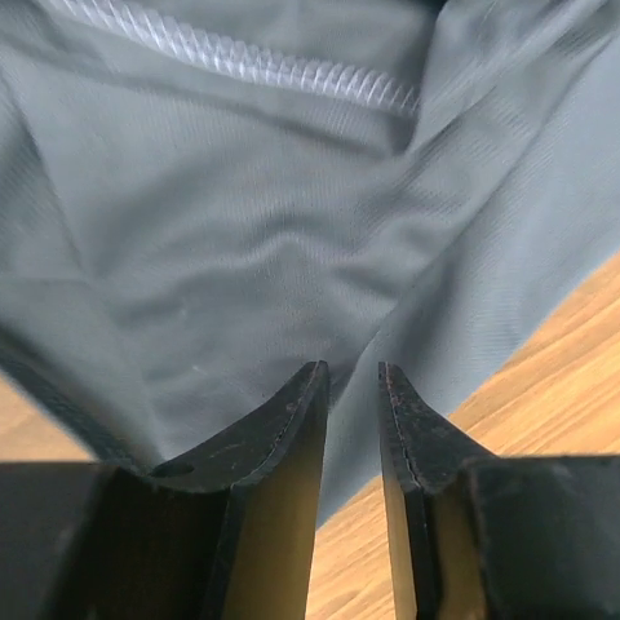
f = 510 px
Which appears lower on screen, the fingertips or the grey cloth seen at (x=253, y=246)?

the fingertips

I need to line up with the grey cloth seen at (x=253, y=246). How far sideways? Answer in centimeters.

3.0 cm left

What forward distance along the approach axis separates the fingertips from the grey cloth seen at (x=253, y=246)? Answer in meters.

0.032 m

